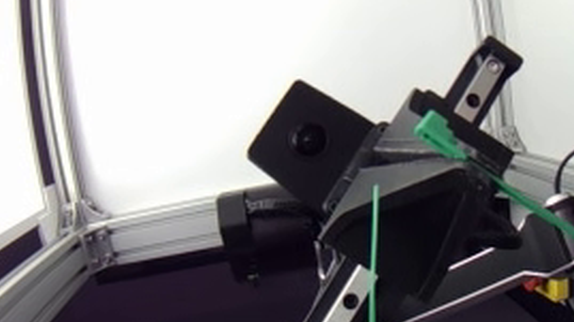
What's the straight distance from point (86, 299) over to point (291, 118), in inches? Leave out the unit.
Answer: 122.7
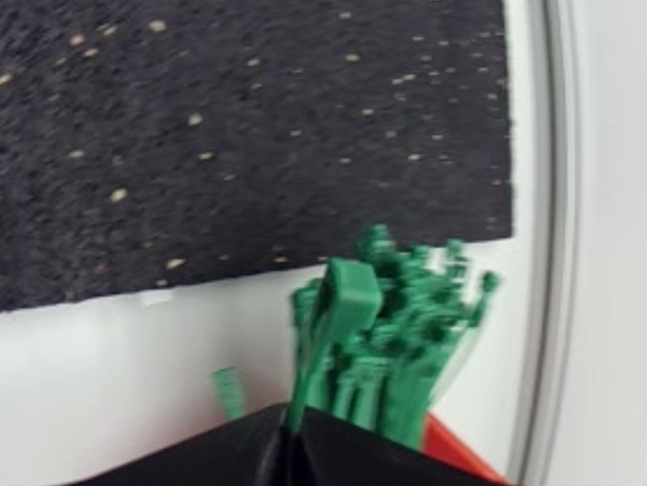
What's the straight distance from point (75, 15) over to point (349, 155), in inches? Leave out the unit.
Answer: 6.2
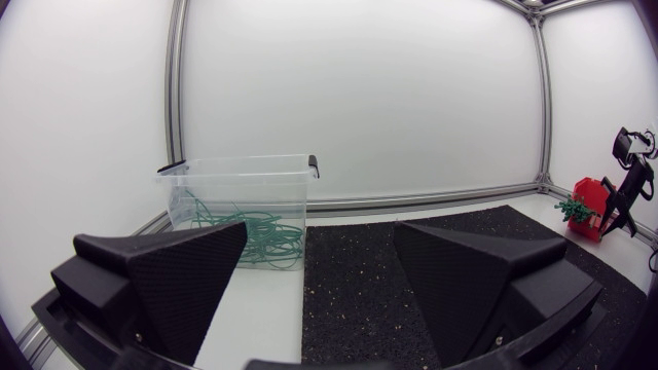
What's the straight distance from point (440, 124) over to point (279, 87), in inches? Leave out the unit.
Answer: 18.7
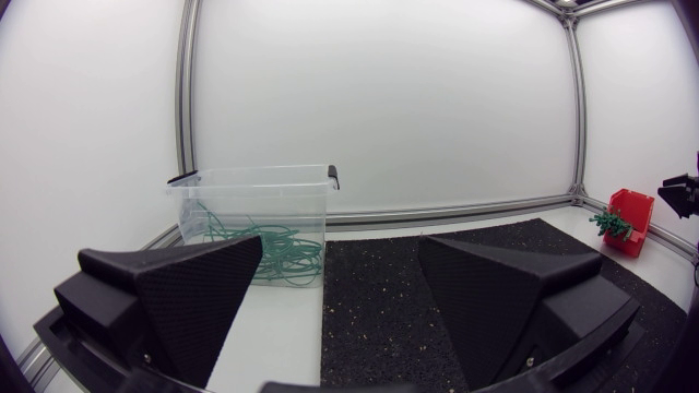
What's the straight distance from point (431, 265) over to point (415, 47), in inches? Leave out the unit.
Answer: 24.9
